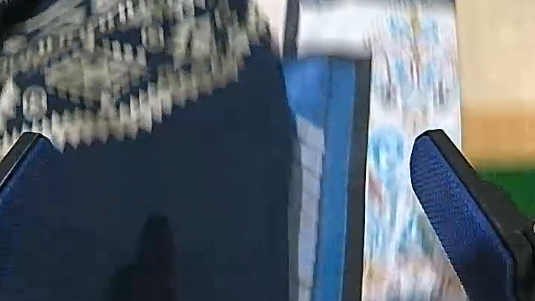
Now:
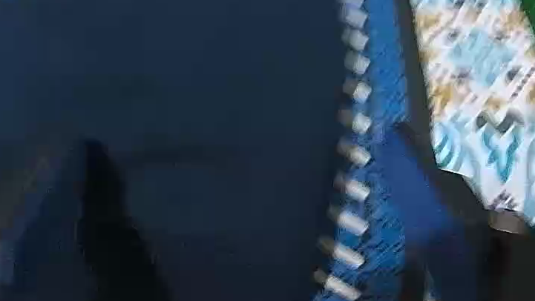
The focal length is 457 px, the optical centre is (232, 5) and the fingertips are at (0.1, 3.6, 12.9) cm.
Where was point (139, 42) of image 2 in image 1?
[98, 273]
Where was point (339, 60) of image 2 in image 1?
out of view
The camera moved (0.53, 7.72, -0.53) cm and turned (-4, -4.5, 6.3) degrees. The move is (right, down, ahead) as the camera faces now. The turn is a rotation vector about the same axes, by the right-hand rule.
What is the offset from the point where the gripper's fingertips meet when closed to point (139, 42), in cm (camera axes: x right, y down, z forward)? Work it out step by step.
In image 1: (98, 273)
Lens distortion: too large to triangulate
Depth ≈ 14.9 cm
Right of the camera = (x − centre x) × depth / focal length = (139 − 232) × 14.9 / 457 = -3.0 cm
Down from the camera = (y − centre y) × depth / focal length = (42 − 5) × 14.9 / 457 = 1.2 cm
Offset = (right, down, depth) − fingertips = (-3.0, 1.2, 14.9) − (0.1, 3.6, 12.9) = (-3.1, -2.4, 2.0) cm
Between the fingers? no
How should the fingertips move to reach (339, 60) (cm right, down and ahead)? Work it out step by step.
In image 1: out of view, so can't triangulate
Depth ≈ 14.5 cm
Right of the camera = (x − centre x) × depth / focal length = (339 − 232) × 14.5 / 457 = 3.4 cm
Down from the camera = (y − centre y) × depth / focal length = (60 − 5) × 14.5 / 457 = 1.7 cm
Offset = (right, down, depth) − fingertips = (3.4, 1.7, 14.5) − (0.1, 3.6, 12.9) = (3.3, -1.9, 1.6) cm
Between the fingers? no
